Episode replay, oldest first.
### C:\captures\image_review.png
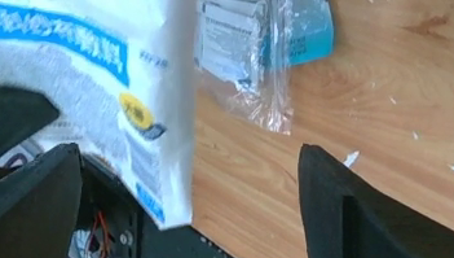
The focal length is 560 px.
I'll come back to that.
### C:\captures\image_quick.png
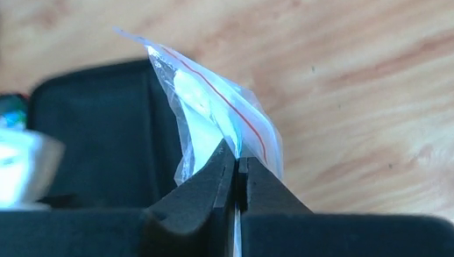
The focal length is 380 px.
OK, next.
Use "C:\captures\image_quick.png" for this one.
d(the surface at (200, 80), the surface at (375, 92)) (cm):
29
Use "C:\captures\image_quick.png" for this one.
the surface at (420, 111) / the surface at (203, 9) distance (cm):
30
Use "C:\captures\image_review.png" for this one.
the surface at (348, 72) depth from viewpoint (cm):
31
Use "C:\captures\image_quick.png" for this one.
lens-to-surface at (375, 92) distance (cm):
39
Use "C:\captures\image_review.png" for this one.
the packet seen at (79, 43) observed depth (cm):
17
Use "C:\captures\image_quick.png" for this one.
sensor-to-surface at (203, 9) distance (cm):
50
